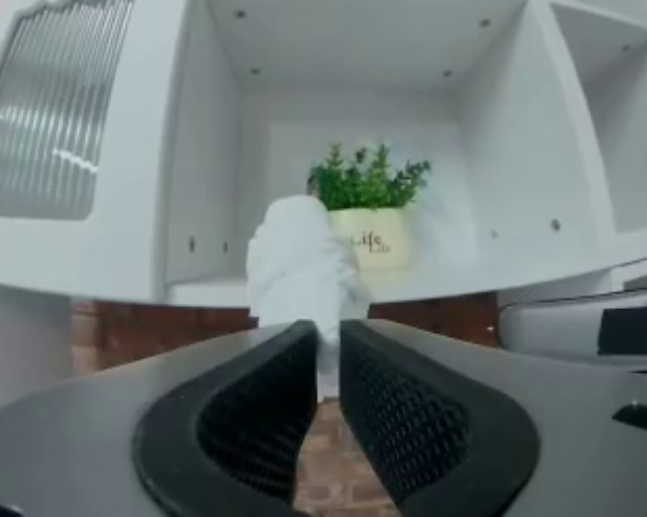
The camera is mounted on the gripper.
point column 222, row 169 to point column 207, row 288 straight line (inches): 8
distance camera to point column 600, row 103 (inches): 17
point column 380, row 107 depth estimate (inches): 19
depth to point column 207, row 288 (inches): 9
